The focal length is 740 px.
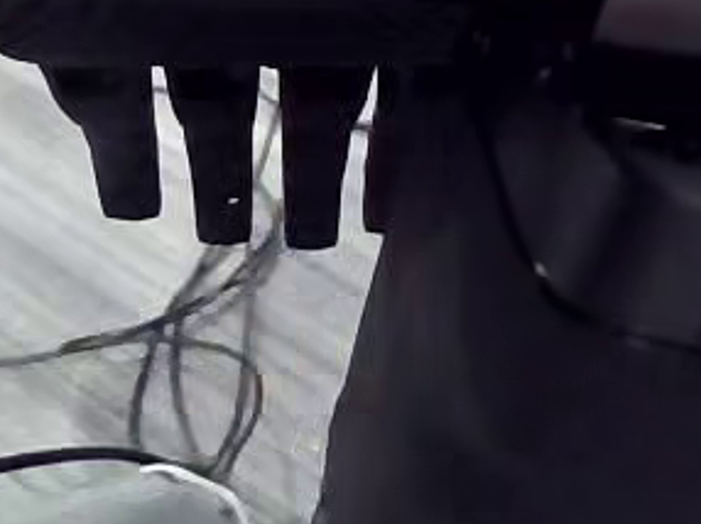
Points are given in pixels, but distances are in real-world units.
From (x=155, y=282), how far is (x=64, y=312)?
0.081 meters

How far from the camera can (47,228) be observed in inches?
26.72

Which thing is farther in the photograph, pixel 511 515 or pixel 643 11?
pixel 511 515

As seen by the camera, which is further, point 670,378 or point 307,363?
point 307,363

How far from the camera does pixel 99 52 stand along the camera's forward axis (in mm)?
74

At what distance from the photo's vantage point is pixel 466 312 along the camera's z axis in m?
0.073

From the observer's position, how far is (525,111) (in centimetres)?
6.3

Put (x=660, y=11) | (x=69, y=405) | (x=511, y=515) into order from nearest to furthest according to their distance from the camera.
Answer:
(x=660, y=11) → (x=511, y=515) → (x=69, y=405)

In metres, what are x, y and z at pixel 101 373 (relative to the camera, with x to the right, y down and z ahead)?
(-0.214, 0.097, 0.633)

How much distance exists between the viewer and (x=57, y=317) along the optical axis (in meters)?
0.646

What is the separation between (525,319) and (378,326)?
0.026 m

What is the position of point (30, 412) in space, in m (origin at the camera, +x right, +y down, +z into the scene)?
(-0.267, 0.126, 0.612)

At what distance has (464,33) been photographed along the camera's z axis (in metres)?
0.067

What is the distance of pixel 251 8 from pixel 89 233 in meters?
0.657

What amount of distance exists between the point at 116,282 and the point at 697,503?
640mm

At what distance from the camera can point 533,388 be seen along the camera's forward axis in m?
0.070

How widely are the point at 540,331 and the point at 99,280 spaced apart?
0.645m

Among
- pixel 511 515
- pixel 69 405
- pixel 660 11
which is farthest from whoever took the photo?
pixel 69 405

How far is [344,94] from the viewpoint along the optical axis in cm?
9.9

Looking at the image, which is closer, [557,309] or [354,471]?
[557,309]

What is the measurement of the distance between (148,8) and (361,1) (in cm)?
1.8

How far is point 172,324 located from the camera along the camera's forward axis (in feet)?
2.157

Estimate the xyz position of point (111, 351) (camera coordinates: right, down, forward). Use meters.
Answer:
(-0.208, 0.079, 0.642)
